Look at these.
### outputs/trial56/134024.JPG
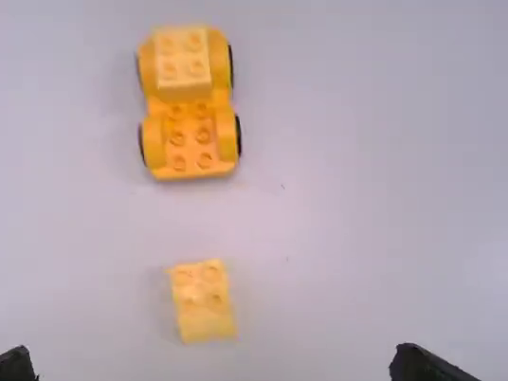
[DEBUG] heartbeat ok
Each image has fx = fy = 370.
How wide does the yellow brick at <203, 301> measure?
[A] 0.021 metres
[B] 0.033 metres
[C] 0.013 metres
[B] 0.033 metres
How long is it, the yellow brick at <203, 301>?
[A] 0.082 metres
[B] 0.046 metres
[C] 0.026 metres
[B] 0.046 metres
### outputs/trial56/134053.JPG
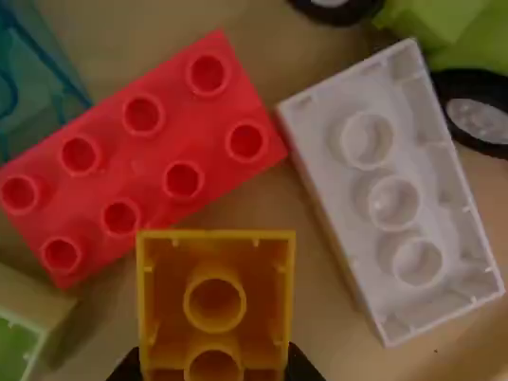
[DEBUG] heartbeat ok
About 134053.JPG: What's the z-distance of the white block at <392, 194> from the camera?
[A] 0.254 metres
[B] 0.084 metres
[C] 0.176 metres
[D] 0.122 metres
[B] 0.084 metres
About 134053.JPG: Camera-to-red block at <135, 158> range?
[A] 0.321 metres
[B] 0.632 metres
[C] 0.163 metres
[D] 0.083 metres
[D] 0.083 metres
